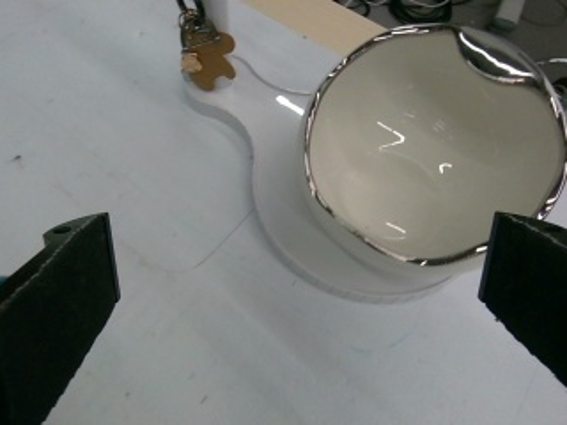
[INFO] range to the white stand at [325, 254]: 9.7 in
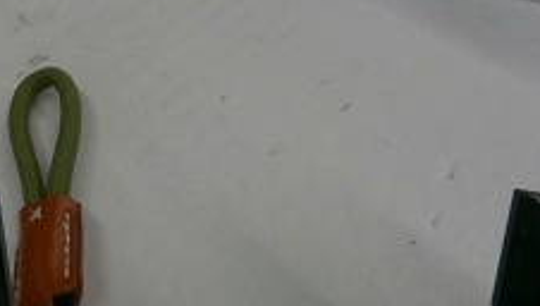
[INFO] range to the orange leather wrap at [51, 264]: 5.3 in
